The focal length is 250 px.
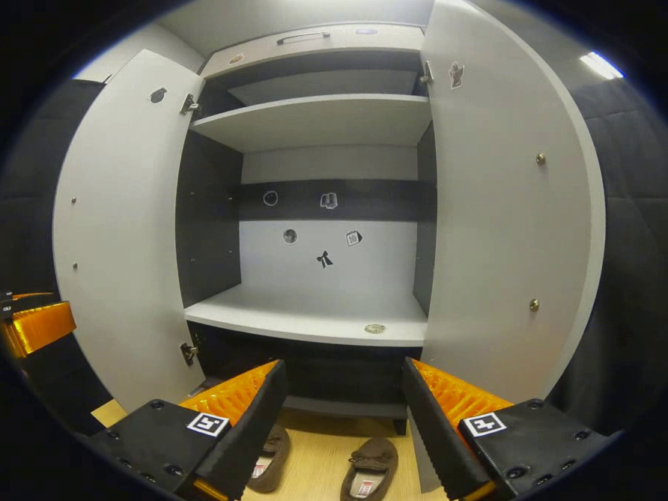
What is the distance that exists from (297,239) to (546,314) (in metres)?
0.618

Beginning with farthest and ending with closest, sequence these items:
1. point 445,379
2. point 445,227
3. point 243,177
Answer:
point 243,177, point 445,227, point 445,379

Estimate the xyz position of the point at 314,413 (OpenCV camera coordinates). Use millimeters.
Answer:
(-43, 352, 360)

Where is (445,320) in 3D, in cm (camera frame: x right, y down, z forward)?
(14.7, 10.5, 28.0)

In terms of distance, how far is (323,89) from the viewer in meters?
0.510

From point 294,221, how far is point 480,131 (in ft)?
1.790

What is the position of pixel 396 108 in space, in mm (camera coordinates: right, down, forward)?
(116, -317, 379)

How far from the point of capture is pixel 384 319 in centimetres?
42.2

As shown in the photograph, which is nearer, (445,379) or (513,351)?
(445,379)

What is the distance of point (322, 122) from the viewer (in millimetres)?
470

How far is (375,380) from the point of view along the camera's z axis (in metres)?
0.463

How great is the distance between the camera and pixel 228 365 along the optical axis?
48.8cm

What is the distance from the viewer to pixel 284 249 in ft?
2.217

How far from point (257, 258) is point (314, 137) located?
1.387 ft

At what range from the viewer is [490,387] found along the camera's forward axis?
0.460ft

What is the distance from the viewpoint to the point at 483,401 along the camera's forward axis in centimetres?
7.2

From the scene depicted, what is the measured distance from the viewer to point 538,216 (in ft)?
0.387

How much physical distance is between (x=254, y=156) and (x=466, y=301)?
27.67 inches

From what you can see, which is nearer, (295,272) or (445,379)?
(445,379)

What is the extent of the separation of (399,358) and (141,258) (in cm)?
64.0

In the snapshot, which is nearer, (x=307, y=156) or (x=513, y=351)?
(x=513, y=351)

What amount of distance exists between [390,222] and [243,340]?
560 millimetres

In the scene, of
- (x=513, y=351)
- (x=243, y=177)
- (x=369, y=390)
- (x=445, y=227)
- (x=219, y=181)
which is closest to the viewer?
(x=513, y=351)
